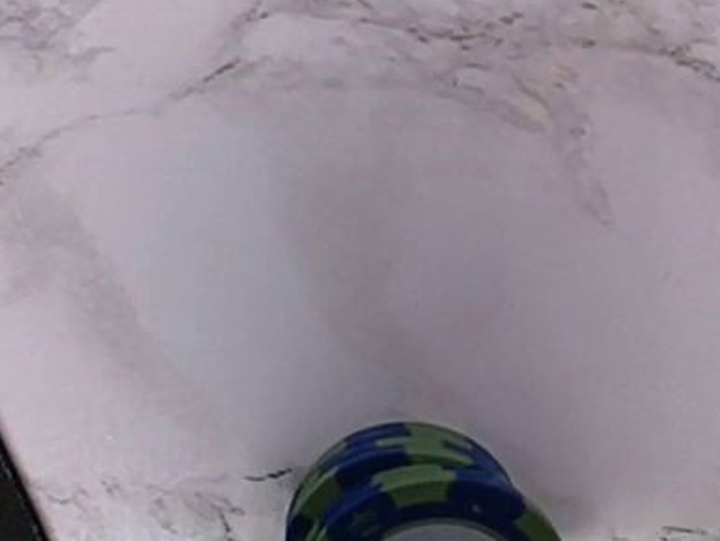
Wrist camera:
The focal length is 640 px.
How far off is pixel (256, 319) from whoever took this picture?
It's about 10 cm away.
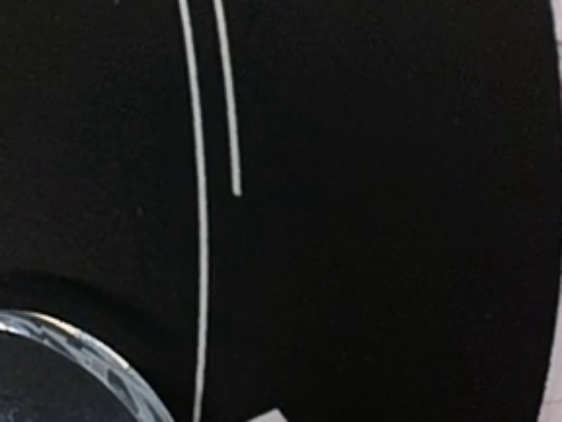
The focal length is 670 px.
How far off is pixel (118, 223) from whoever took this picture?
It's about 10 cm away.
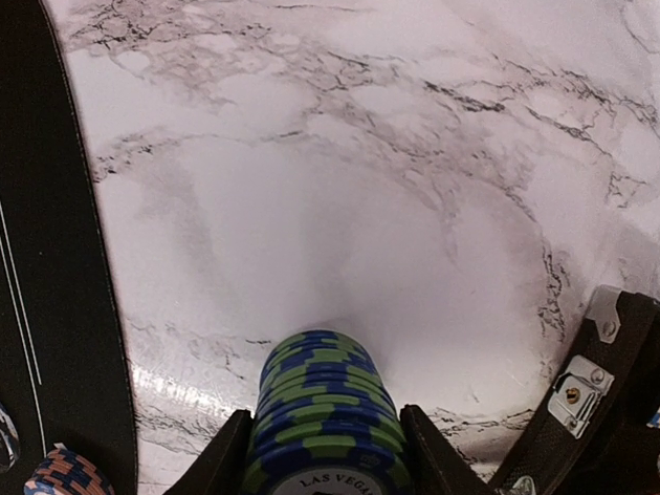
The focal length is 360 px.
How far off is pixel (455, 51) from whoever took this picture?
It's about 11 cm away.
